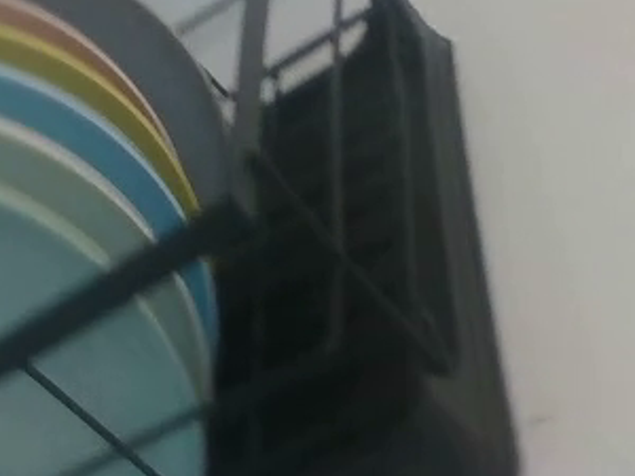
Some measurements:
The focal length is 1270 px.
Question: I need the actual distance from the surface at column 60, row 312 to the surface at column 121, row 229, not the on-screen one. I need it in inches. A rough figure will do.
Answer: Around 2 inches.

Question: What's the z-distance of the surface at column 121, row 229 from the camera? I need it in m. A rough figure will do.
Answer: Around 0.40 meters.

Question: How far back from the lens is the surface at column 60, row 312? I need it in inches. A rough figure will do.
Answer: Around 14 inches.

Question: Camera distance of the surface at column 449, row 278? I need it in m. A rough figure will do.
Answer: Around 0.43 meters.

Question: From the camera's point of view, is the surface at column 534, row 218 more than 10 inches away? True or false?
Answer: True.

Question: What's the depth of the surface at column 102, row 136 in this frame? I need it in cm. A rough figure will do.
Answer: Around 41 centimeters.

